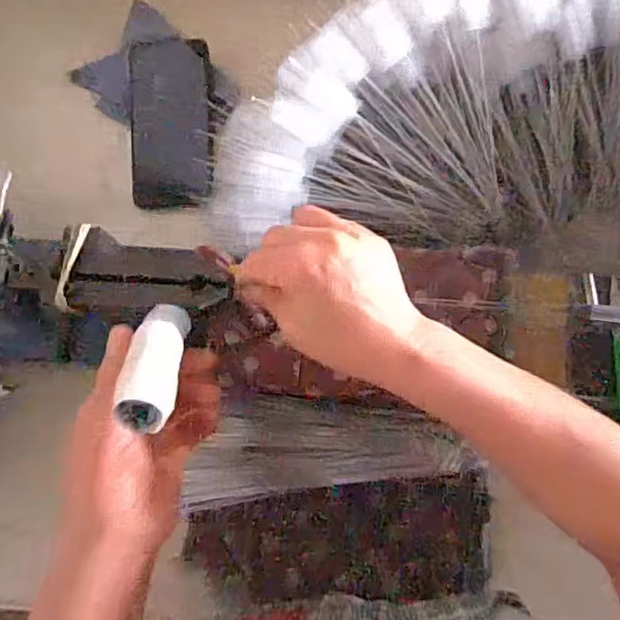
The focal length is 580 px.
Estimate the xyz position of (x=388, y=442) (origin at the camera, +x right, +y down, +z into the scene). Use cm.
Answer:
(6.5, 10.7, 47.9)

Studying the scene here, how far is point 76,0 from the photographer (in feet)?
2.057

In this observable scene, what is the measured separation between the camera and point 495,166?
478 mm

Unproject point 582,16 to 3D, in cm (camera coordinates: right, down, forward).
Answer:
(20.9, -22.4, 42.1)

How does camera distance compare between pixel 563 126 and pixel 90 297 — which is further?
pixel 563 126

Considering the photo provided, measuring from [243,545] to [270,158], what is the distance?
301mm

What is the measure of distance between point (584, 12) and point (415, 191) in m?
0.185

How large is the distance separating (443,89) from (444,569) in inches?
14.32

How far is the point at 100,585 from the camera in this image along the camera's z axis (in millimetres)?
320

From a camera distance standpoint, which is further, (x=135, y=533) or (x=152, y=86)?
(x=152, y=86)

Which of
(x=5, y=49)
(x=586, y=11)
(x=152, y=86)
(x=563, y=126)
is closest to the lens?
(x=586, y=11)

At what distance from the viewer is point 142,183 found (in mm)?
558

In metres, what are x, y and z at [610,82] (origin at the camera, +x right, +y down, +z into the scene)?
(0.250, -0.189, 0.459)

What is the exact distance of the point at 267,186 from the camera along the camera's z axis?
427mm

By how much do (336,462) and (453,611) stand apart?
0.583ft

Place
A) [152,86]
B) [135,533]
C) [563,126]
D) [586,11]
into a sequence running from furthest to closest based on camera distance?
1. [152,86]
2. [563,126]
3. [586,11]
4. [135,533]

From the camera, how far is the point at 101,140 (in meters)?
0.582

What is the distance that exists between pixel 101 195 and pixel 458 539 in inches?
17.52

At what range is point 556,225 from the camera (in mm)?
505

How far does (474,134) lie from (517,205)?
0.077 m

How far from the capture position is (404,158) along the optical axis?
0.453 meters

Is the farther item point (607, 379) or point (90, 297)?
point (607, 379)

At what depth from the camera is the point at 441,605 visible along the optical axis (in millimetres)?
337
